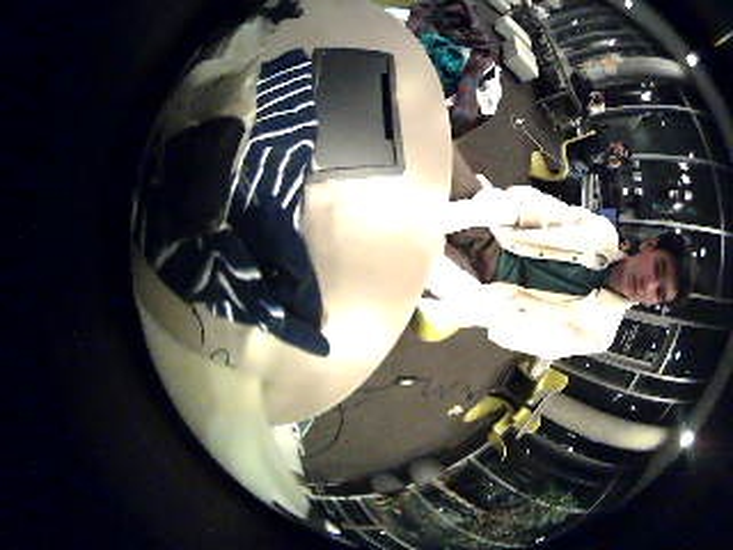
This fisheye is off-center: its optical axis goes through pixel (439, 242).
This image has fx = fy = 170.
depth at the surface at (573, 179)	57.5 inches
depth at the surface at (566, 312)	15.3 inches
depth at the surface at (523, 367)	86.8 inches
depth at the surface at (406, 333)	43.3 inches
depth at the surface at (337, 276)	7.6 inches
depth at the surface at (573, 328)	14.2 inches
